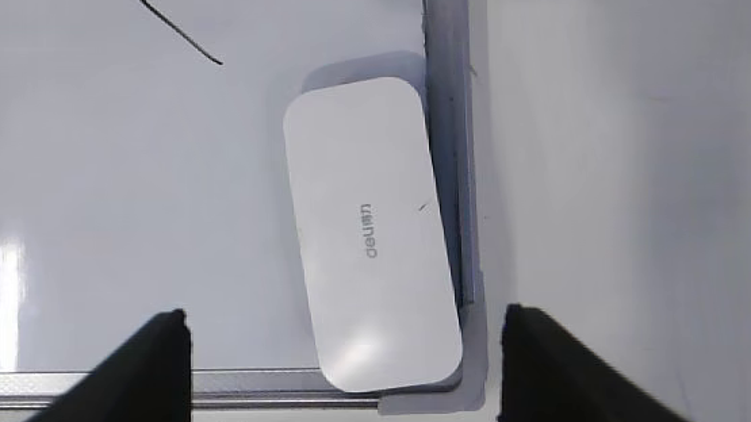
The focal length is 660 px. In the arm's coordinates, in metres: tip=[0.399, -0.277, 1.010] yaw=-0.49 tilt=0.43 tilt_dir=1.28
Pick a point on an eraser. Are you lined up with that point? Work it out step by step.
Eraser: at (372, 233)
Spot straight below the gripper: (368, 268)
Gap right in the image ≈ 0.002 m
Gap up in the image ≈ 0.015 m
Image right, in the arm's axes = (cos(yaw), sin(yaw)) = (cos(-0.49), sin(-0.49)) = (0.882, -0.471)
Image up, in the arm's axes = (-sin(yaw), cos(yaw)) = (0.471, 0.882)
Move = gap right · image right + gap up · image up = 0.002 · (0.882, -0.471) + 0.015 · (0.471, 0.882) = (0.009, 0.012) m
Goal = tip + move = (0.399, -0.277) + (0.009, 0.012) = (0.408, -0.265) m
Distance to move = √(0.009² + 0.012²) = 0.015 m
Lined up (within 0.02 m)? 0.015 < 0.02, so yes
